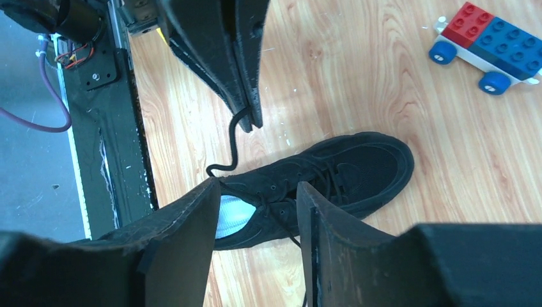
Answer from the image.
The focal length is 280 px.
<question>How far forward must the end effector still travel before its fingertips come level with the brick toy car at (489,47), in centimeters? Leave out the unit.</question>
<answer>17.9</answer>
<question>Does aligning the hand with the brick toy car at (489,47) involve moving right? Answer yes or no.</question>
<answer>yes</answer>
